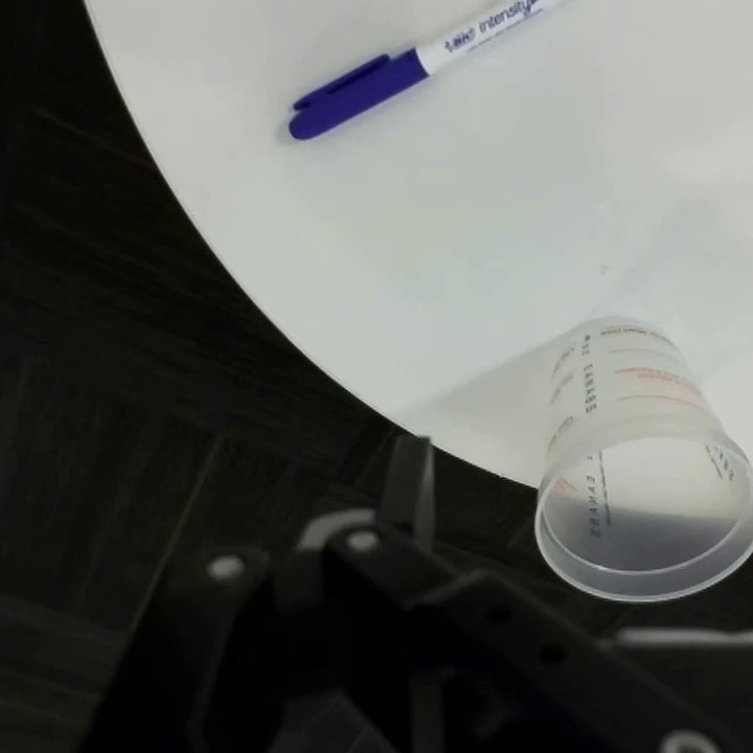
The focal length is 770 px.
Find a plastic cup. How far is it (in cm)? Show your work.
Pixel: (651, 493)
Opposite edges: (641, 602), (671, 342)
Span in the image = √((671 - 641)² + (602 - 342)²) = 262 px
Real span ≈ 11.8 cm
Depth = focal length · real span / span in the image = 770 · 11.8 / 262 = 34.7 cm
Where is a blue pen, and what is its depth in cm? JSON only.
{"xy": [386, 76], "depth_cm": 31.0}
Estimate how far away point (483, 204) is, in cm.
34.9
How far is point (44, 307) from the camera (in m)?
1.224
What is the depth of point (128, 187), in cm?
110.7
